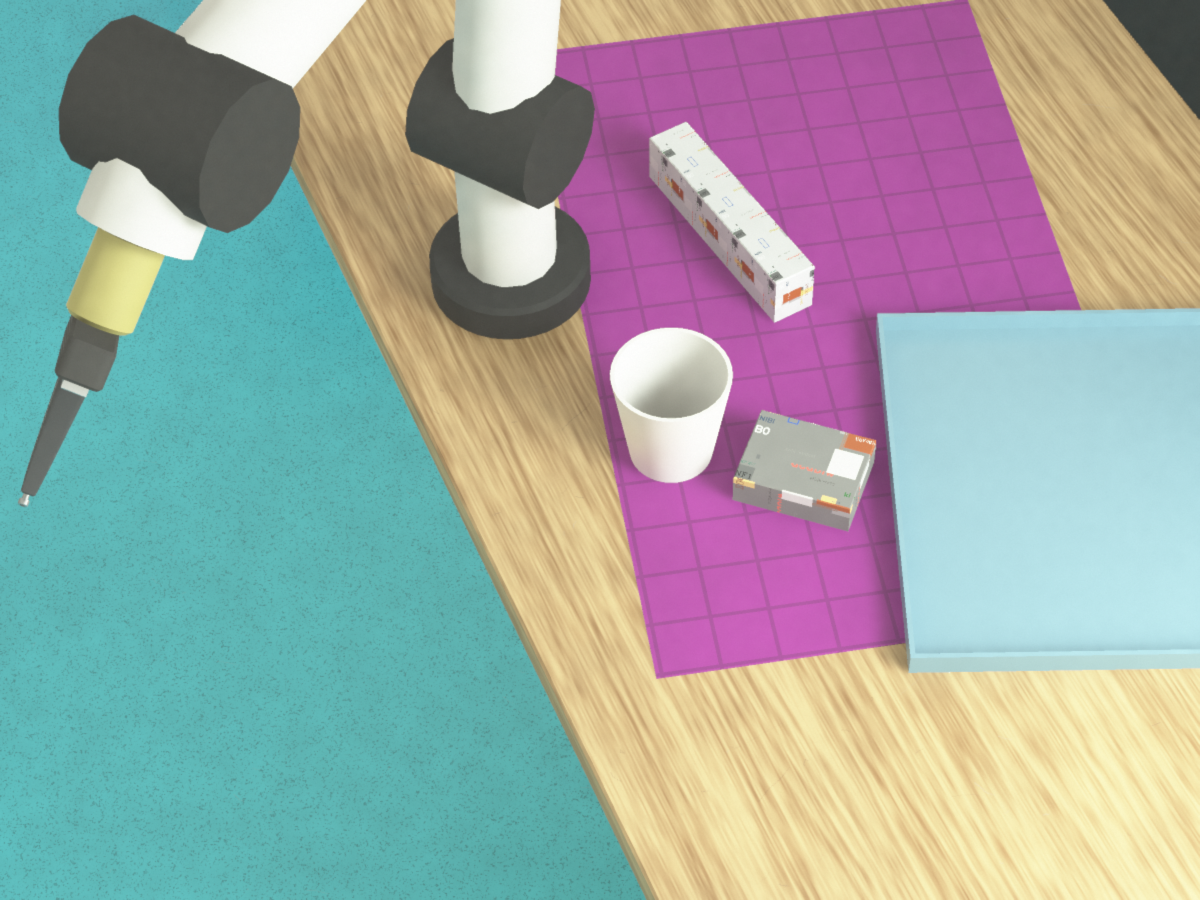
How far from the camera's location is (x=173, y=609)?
282.3 cm

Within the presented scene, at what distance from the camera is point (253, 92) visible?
1.432 meters

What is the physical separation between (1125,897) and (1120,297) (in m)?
0.519

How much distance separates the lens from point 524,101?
1798 millimetres

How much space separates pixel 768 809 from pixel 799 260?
45.3cm

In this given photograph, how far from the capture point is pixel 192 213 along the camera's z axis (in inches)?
57.05

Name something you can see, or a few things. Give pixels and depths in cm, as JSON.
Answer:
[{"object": "cup", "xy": [671, 390], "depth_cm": 187.7}]

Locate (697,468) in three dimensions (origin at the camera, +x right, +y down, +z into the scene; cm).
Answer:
(7.1, 1.3, 185.7)

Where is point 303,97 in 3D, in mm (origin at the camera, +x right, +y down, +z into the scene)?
(-246, -293, 2119)

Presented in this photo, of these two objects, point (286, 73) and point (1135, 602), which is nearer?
point (286, 73)

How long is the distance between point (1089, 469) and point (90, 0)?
1.994 meters

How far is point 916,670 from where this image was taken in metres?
1.755

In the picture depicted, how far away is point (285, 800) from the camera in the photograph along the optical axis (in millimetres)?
2670

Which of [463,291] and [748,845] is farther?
[463,291]

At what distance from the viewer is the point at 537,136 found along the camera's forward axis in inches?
70.56

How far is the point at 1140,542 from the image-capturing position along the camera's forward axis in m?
1.818

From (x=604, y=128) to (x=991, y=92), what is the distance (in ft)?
1.054

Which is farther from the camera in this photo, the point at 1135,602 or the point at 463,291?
the point at 463,291
